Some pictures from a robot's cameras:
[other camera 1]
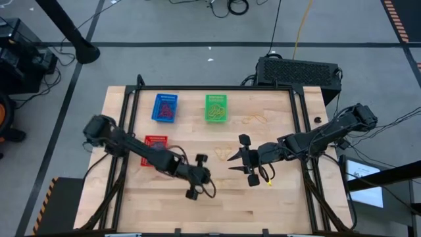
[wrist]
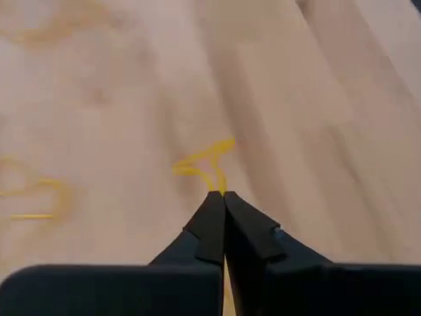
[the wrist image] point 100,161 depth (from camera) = 22 cm
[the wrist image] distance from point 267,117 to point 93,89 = 15 cm
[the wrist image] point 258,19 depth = 26 cm
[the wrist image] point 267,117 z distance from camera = 22 cm
